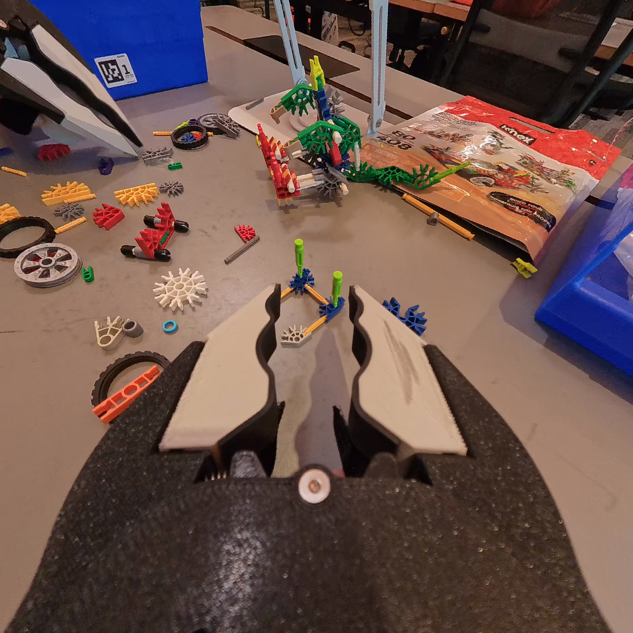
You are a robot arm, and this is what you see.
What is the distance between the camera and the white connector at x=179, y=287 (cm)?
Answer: Around 20.7 cm.
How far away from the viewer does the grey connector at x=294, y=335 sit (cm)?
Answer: Its depth is about 19.1 cm.
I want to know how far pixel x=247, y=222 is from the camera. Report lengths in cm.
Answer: The depth is 25.8 cm.
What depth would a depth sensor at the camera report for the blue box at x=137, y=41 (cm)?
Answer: It's about 34.6 cm away.
